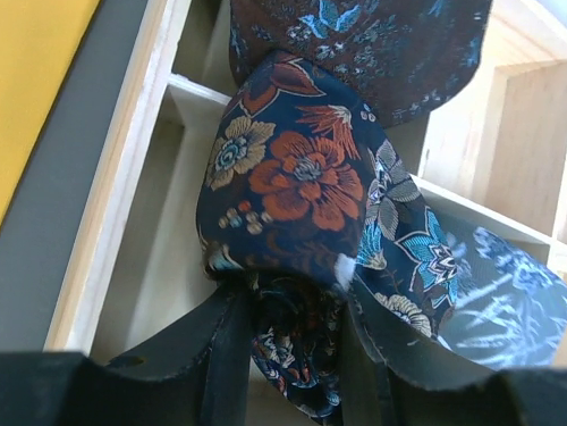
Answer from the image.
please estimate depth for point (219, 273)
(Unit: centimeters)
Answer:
Point (219, 273) sits about 12.2 centimeters away.
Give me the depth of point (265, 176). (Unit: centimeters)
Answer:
The depth is 11.9 centimeters.
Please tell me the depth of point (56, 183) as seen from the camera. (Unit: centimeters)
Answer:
Looks like 16.0 centimeters.
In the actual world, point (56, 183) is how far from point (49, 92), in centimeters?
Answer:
My estimate is 3.2 centimeters.
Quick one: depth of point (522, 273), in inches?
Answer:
It's about 7.1 inches away.
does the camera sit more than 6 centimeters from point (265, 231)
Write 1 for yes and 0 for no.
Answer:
1
